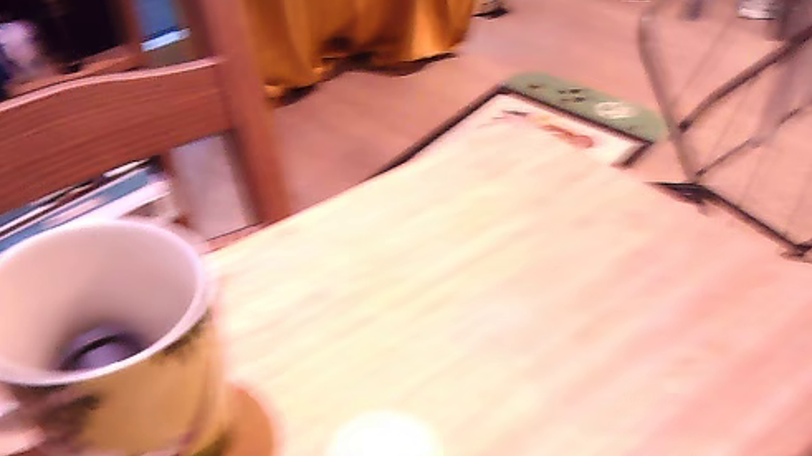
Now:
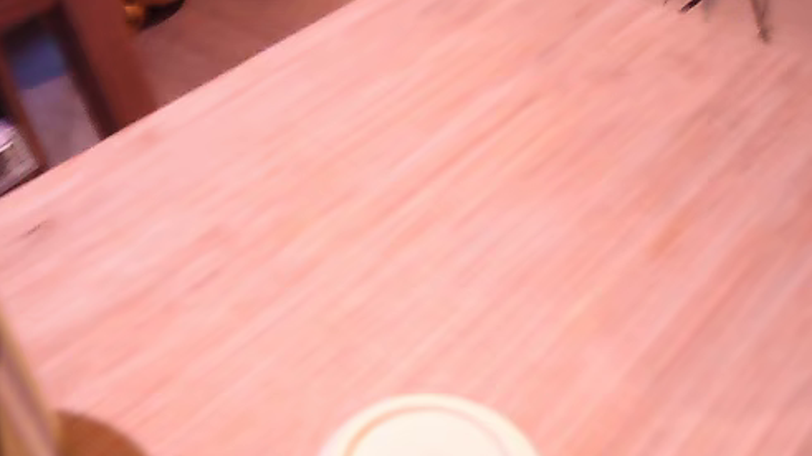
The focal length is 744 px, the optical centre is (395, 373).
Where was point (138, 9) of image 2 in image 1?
[277, 89]
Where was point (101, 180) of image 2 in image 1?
[257, 255]
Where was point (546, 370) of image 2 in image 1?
[493, 393]
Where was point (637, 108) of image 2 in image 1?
[594, 245]
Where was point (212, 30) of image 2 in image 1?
[336, 113]
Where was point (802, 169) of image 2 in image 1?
[688, 296]
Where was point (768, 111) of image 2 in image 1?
[679, 256]
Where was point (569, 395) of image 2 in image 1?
[503, 408]
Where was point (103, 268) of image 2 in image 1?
[253, 306]
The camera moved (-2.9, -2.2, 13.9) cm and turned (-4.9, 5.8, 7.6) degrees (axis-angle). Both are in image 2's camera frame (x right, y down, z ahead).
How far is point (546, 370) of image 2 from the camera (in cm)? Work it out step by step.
Same point in image 1: (493, 393)
Lens distortion: small
With the camera's turn undone = (493, 393) rotated by (4.9, -5.8, -7.6) degrees = (415, 321)
Parallax in x = 415 - 546 = -131 px
Pixels from centre = 415 - 395 = 20 px
Depth = (focal length * move right - pixels from centre * move ahead) / parallax = (744 * (-2.9) - 20 * 13.9) / (-131) = (-2157.6 - 278) / (-131) = -2435.6 / (-131) = 18.6 cm
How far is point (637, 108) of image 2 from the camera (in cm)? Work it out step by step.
Same point in image 1: (594, 245)
Lens distortion: small
With the camera's turn undone = (594, 245) rotated by (4.9, -5.8, -7.6) degrees = (496, 161)
Parallax in x = 496 - 637 = -141 px
Pixels from centre = 496 - 395 = 101 px
Depth = (focal length * move right - pixels from centre * move ahead) / parallax = (744 * (-2.9) - 101 * 13.9) / (-141) = (-2157.6 - 1403.9) / (-141) = -3561.5 / (-141) = 25.3 cm
